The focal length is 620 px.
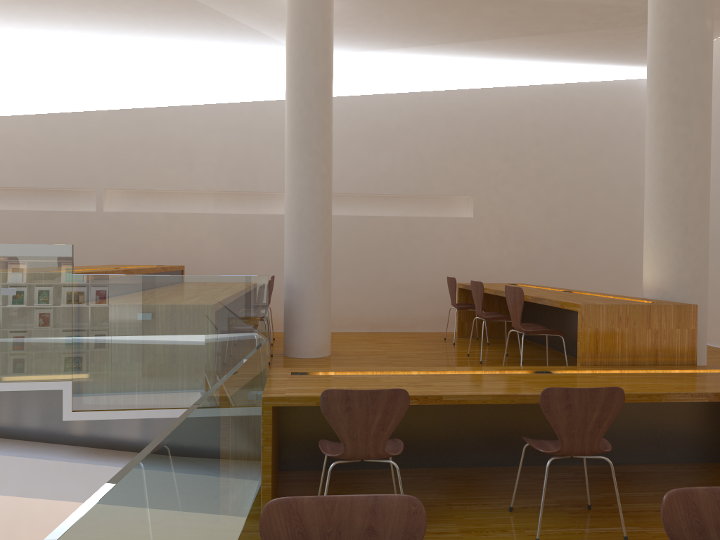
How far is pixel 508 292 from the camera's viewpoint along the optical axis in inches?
178

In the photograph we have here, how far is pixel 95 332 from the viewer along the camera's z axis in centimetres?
352

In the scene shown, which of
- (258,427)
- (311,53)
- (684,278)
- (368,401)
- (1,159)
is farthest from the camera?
(1,159)

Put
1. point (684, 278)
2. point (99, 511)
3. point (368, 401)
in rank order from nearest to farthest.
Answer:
point (99, 511)
point (368, 401)
point (684, 278)

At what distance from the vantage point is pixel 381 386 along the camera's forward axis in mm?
3170

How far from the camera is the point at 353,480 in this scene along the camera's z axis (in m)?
3.52

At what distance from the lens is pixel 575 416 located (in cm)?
276

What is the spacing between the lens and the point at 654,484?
138 inches

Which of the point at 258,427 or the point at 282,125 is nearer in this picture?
the point at 258,427

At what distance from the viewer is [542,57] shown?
7.22 meters

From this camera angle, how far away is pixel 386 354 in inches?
224

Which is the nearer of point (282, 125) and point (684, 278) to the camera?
point (684, 278)

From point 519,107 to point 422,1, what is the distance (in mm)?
2309

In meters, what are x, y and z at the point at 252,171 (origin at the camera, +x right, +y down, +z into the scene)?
(-1.26, -1.15, 7.26)

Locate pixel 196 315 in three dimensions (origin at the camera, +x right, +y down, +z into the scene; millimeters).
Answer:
(-946, 262, 3607)

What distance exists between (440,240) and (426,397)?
464 cm

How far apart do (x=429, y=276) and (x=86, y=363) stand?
463 cm

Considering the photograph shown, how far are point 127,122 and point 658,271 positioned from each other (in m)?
5.74

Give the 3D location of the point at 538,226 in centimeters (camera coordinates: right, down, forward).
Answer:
(216, -53, 757)

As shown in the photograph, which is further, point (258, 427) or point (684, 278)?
point (684, 278)

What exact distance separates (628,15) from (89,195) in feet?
19.9

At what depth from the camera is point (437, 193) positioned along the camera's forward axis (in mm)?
7456

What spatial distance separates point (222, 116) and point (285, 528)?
21.0 feet
